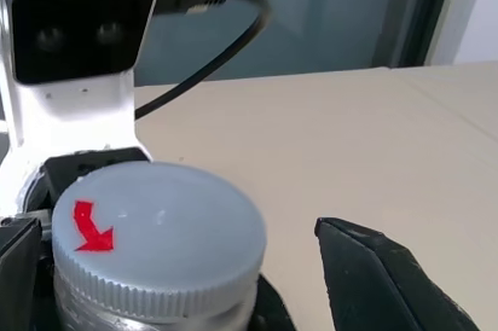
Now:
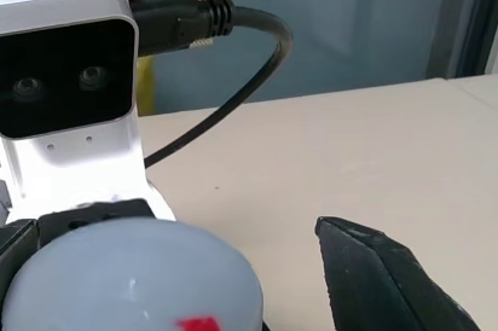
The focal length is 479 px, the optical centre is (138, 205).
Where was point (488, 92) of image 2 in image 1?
[426, 81]
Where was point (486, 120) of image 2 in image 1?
[422, 107]
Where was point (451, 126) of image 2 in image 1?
[392, 111]
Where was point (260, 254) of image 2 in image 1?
hidden
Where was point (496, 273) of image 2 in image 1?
[423, 242]
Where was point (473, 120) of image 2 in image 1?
[411, 106]
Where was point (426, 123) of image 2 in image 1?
[370, 107]
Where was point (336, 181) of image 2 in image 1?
[288, 157]
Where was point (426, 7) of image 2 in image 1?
out of view
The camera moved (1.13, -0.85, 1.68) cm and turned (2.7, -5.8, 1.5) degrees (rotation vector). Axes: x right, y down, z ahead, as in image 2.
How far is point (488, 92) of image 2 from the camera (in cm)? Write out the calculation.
In image 1: (426, 81)
Lens distortion: too large to triangulate
Depth ≈ 64.5 cm
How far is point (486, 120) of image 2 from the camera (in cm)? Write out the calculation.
In image 1: (422, 107)
Lens distortion: too large to triangulate
Depth ≈ 57.4 cm
